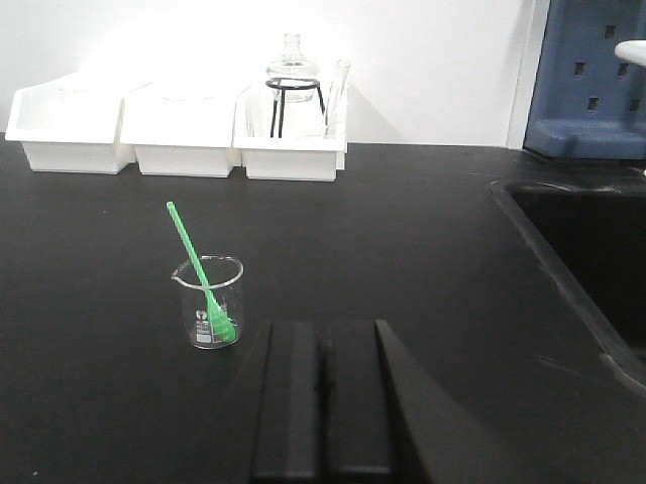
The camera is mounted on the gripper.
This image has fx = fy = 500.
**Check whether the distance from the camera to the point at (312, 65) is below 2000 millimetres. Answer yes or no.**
Yes.

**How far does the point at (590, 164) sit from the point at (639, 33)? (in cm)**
Around 21.6 centimetres.

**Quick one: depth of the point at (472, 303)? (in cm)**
Around 45.0 centimetres.

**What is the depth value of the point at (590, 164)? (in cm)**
Around 79.9 centimetres.

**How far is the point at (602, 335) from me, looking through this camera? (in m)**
Around 0.410 metres.

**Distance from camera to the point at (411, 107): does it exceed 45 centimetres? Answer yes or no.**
Yes.

